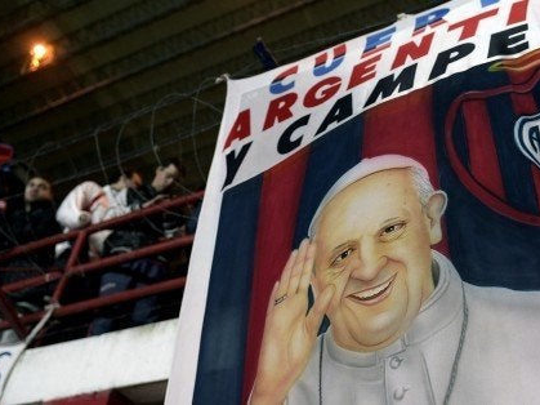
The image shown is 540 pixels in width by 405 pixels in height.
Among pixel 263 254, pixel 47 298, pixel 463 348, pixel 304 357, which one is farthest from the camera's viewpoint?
pixel 47 298

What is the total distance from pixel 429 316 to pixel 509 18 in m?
1.67

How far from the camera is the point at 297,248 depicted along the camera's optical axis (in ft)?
8.60

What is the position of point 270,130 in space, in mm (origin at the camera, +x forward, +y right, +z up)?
(3331, 0, 358)

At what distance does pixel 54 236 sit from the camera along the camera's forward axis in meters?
5.32

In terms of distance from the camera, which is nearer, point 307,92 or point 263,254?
point 263,254

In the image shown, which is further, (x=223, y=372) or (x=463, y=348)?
(x=223, y=372)

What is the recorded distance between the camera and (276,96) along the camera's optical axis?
139 inches

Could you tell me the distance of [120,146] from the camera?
9064 millimetres

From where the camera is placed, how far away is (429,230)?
2.29m

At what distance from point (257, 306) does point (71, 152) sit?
712 centimetres

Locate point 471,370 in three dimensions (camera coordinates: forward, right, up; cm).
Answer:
(181, 55, -46)

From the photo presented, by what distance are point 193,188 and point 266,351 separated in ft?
23.2

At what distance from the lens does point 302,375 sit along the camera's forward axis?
223cm

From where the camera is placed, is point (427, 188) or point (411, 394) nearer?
point (411, 394)

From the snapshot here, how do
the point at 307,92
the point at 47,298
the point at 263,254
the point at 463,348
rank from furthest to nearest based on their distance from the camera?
the point at 47,298
the point at 307,92
the point at 263,254
the point at 463,348

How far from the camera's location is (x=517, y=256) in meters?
2.01

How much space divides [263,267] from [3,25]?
6721 mm

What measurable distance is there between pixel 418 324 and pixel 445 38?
1.67 m

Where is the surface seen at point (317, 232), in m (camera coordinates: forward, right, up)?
(2.58, 0.19, -0.12)

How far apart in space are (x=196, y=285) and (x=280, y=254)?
0.42m

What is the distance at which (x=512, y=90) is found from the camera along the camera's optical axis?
2612mm

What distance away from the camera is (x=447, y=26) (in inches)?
128
